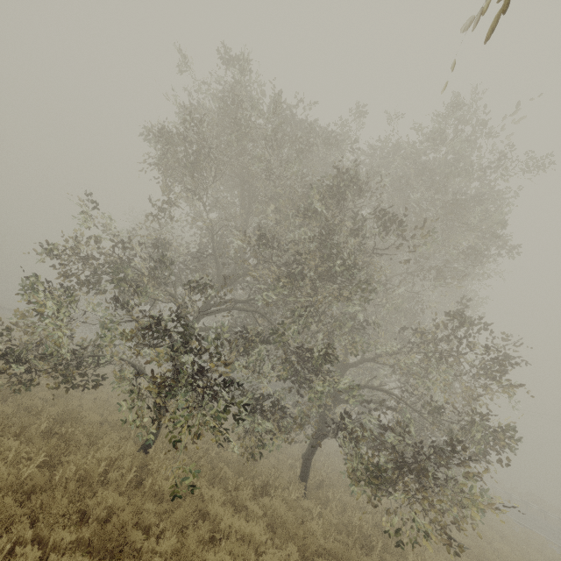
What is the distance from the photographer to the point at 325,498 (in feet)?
34.6

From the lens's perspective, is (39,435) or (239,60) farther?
(239,60)

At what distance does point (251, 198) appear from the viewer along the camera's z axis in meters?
11.6

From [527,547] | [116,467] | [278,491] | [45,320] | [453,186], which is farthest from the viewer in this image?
[527,547]

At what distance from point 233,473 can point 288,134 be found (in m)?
12.3

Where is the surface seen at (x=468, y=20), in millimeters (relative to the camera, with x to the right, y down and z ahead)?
(795, -1098, 1186)

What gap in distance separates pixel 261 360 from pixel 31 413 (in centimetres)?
717

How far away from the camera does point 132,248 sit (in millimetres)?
9734

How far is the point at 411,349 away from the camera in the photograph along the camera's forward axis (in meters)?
9.97

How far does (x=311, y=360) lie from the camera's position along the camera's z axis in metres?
9.29

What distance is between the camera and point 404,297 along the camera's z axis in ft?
50.1

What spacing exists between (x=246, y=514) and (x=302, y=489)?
2.92 m

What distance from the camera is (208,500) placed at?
24.7 feet

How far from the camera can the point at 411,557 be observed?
316 inches

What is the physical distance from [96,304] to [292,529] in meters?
8.42

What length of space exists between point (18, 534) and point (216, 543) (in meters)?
3.78

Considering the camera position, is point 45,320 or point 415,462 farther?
point 415,462

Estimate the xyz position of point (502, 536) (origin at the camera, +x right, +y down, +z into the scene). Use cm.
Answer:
(1224, 1407, 1545)

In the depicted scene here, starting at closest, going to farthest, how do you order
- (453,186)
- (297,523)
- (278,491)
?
(297,523)
(278,491)
(453,186)

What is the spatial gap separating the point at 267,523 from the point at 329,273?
738 cm

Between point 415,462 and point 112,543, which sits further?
point 415,462

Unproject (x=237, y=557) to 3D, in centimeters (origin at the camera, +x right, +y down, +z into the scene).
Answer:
(-88, 572, 579)

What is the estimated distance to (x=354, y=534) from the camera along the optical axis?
316 inches
